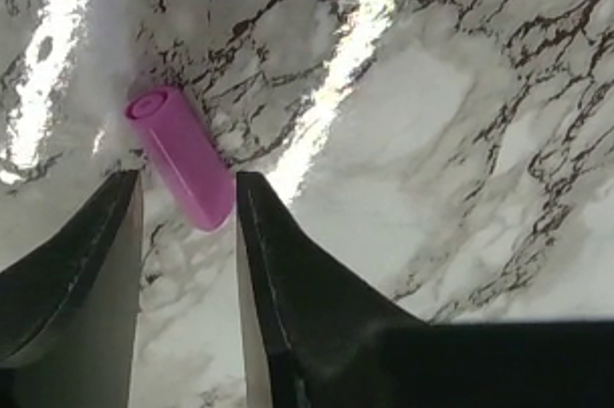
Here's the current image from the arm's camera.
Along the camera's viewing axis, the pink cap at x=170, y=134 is 15.7 cm out.
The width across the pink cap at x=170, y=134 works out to 1.2 cm.
